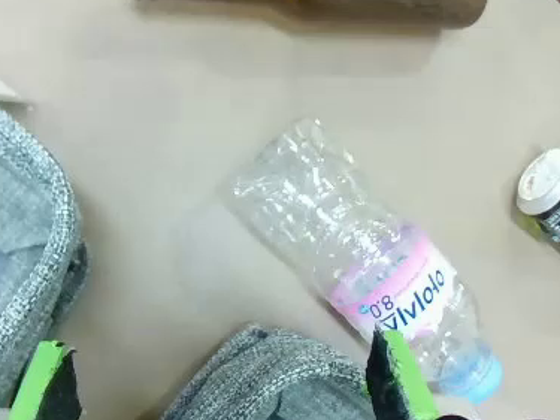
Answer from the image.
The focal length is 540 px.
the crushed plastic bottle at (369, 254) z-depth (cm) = 24.1
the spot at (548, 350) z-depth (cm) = 31.5
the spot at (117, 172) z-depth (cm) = 25.6
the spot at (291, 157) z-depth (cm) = 28.1
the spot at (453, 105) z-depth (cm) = 31.5
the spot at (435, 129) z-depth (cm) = 30.9
